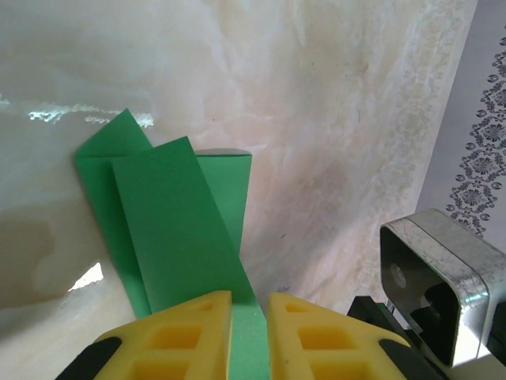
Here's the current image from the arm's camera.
> What lateral offset separates the paper at (174, 221) from the gripper's fingertips?
Options: left 2.2cm | right 2.2cm
left 2.2cm
> Along the direction of approach, how far does the paper at (174, 221) lie ahead of the tips?
0.7cm.
> State the up/down offset of the paper at (174, 221) from the gripper's pointing line in the end effector's frame.
Options: up 2.6cm | down 2.6cm
up 2.6cm
